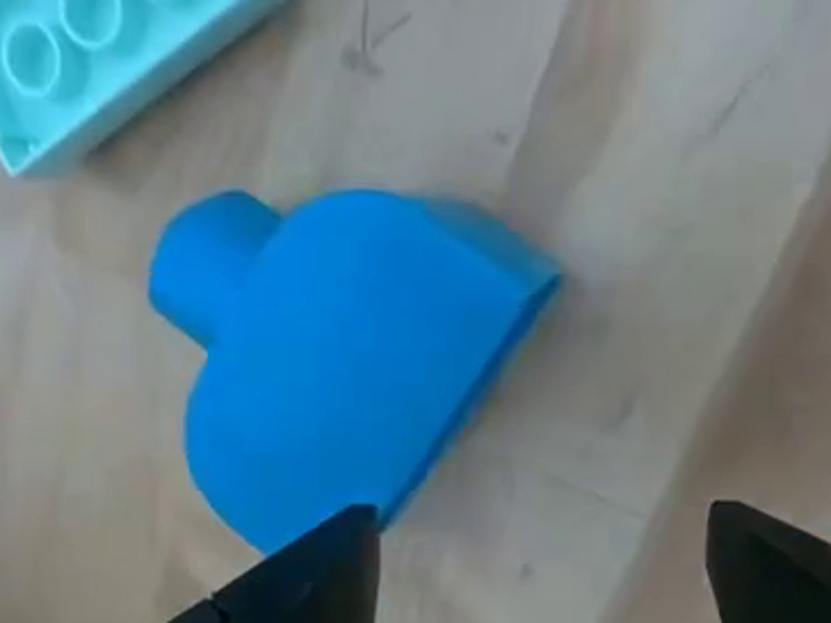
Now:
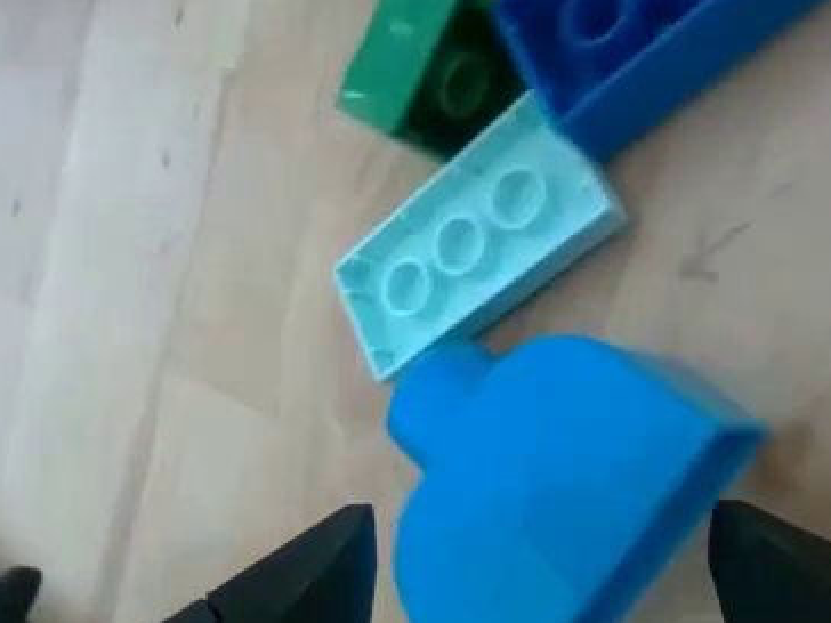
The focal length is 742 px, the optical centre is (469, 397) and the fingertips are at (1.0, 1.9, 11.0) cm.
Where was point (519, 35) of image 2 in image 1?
out of view
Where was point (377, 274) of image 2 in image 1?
out of view
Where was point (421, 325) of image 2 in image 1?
[59, 107]
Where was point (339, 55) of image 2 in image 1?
out of view
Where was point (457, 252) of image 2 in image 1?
[92, 17]
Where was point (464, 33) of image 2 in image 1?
out of view
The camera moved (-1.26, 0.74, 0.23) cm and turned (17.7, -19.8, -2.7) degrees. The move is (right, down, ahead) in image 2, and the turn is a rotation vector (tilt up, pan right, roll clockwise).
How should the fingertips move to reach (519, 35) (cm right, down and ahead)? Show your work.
Same point in image 1: out of view, so can't triangulate
Depth by eye ≈ 14.4 cm
Right of the camera = (x − centre x) × depth ÷ focal length = (519 − 469) × 14.4 ÷ 742 = 1.0 cm
Down from the camera = (y − centre y) × depth ÷ focal length = (35 − 397) × 14.4 ÷ 742 = -7.0 cm
From the fingertips = (right, down, depth) − fingertips = (1.0, -7.0, 14.4) − (1.0, 1.9, 11.0) = (0.0, -8.9, 3.4) cm
Is that point where the fingertips would close? no
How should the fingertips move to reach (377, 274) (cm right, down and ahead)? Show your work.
Same point in image 1: out of view, so can't triangulate
Depth by eye ≈ 18.9 cm
Right of the camera = (x − centre x) × depth ÷ focal length = (377 − 469) × 18.9 ÷ 742 = -2.3 cm
Down from the camera = (y − centre y) × depth ÷ focal length = (274 − 397) × 18.9 ÷ 742 = -3.1 cm
From the fingertips = (right, down, depth) − fingertips = (-2.3, -3.1, 18.9) − (1.0, 1.9, 11.0) = (-3.3, -5.0, 7.9) cm
Is that point where the fingertips would close? no
